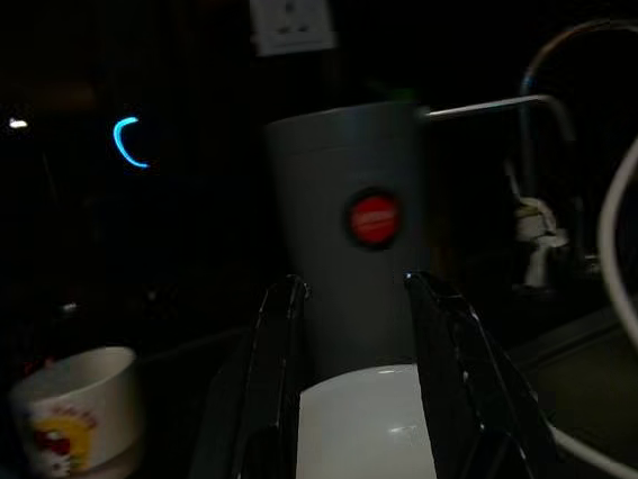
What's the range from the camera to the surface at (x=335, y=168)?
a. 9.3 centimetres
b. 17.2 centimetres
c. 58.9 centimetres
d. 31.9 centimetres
d.
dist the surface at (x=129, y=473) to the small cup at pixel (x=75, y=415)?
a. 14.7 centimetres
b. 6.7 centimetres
b.
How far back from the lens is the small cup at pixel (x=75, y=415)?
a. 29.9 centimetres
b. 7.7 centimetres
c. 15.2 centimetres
a.
